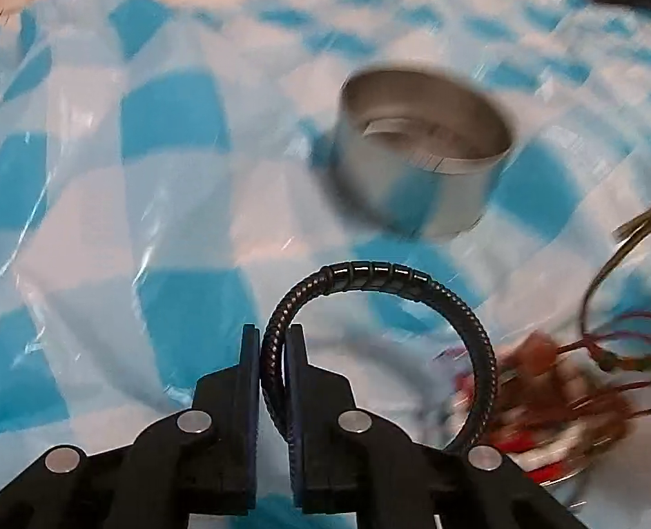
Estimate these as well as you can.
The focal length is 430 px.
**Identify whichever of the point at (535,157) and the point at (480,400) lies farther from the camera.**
the point at (535,157)

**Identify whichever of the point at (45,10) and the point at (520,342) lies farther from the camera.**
the point at (45,10)

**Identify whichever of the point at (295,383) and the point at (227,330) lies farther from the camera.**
the point at (227,330)

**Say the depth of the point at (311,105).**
27.5 cm

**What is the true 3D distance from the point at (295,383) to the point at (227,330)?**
8.5 cm

